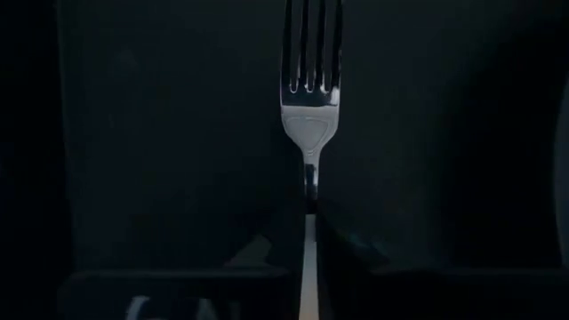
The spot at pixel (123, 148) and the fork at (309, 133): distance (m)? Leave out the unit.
0.075

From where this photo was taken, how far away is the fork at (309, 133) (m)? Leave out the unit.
0.106

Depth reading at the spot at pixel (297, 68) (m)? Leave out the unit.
0.109

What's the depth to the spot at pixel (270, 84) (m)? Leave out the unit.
0.122

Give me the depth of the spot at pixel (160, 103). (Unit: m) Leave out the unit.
0.117

